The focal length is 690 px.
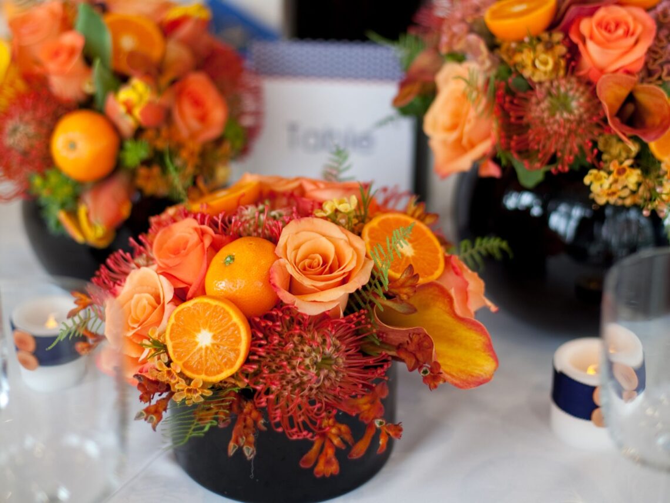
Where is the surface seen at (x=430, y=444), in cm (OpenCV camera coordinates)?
(8, 15, 55)

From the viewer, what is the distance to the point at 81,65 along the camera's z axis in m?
0.66

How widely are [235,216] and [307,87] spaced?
46 cm

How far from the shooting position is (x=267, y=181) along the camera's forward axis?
550mm

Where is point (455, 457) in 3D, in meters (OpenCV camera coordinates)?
(0.09, 0.16, 0.53)

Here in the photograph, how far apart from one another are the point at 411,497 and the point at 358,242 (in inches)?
7.8

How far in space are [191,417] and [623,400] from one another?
29 cm

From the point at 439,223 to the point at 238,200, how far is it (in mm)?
492

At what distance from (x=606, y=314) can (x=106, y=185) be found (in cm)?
48

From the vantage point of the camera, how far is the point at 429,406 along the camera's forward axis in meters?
0.60

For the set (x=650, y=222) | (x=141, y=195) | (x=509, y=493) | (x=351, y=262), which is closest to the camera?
(x=351, y=262)

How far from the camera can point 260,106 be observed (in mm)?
897

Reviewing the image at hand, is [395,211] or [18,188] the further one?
[18,188]

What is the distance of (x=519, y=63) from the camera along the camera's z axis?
573 millimetres

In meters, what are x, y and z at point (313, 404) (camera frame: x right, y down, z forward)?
(-0.01, 0.10, 0.45)

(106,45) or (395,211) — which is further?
(106,45)

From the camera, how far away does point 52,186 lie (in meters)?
0.69

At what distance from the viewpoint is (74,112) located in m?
0.67

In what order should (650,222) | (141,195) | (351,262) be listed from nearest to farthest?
(351,262)
(650,222)
(141,195)

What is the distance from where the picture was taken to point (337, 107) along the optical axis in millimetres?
899

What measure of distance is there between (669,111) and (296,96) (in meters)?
0.50

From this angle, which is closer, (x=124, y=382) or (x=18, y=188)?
(x=124, y=382)

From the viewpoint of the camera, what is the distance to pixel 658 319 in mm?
555
